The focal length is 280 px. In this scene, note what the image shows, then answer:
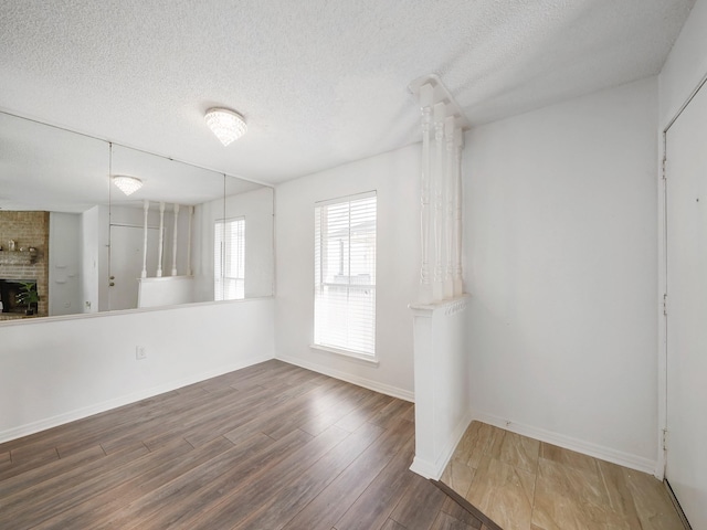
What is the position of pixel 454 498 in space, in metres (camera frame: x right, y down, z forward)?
(0.57, 1.33, 1.58)

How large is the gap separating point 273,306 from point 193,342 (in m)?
1.13

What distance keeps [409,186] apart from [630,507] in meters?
2.63

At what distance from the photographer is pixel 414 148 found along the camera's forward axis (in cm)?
275

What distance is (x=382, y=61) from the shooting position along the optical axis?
1.66 meters

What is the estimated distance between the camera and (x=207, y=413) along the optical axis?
2.52m

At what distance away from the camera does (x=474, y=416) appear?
2.42 m

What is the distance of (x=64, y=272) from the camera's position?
96.7 inches

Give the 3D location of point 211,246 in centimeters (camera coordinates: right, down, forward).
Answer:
(-176, -23, 346)

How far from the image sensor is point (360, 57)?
5.36 feet

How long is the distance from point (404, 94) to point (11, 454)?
3.76 m

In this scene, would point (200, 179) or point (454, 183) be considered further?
point (200, 179)

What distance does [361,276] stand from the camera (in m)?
3.13

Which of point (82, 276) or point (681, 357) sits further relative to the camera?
point (82, 276)

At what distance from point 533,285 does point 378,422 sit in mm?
1691

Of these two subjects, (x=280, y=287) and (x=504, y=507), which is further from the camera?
(x=280, y=287)

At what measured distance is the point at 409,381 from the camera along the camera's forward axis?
2.78 metres

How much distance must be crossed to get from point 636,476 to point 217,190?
4506mm

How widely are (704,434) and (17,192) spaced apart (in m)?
4.61

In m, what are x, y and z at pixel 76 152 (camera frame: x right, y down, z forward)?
(-2.49, -1.01, 2.50)

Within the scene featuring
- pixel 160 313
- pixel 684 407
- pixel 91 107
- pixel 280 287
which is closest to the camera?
pixel 684 407

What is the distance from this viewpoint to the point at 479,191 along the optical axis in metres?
2.42

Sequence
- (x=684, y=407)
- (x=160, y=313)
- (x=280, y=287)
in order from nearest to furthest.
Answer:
(x=684, y=407) < (x=160, y=313) < (x=280, y=287)
